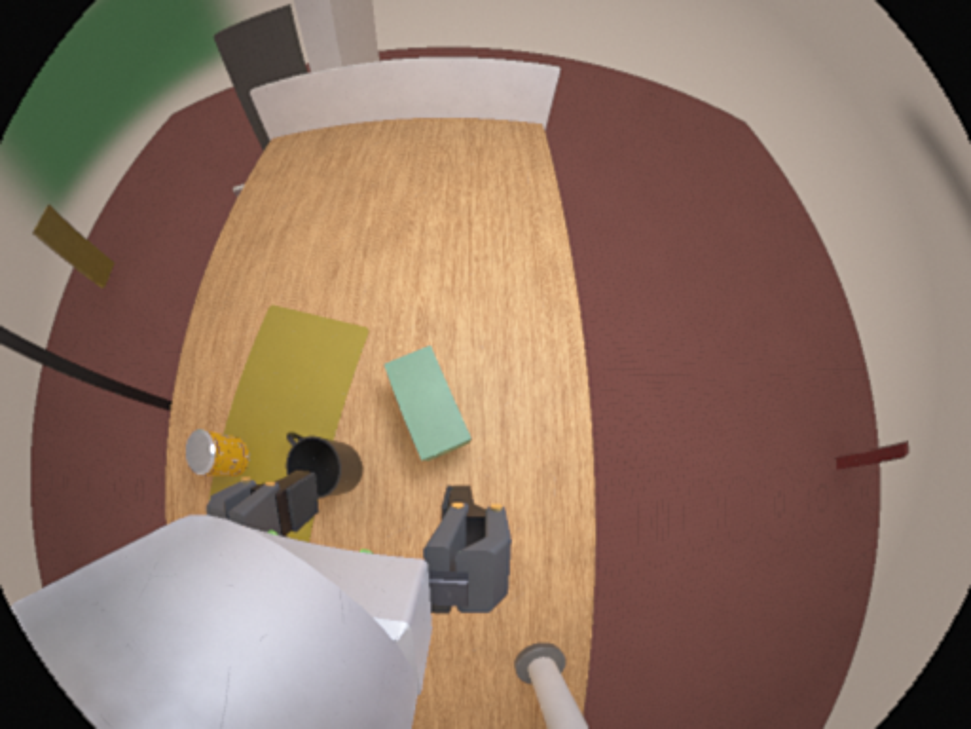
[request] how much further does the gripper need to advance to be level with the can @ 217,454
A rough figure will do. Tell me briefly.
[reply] Approx. 0.24 m.
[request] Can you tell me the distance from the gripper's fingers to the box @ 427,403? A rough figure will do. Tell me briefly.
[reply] Something like 0.29 m.
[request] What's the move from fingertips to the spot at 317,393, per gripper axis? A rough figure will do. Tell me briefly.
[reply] About 0.23 m to the left, 0.02 m up and 0.38 m forward.
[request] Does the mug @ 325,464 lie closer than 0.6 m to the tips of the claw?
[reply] Yes
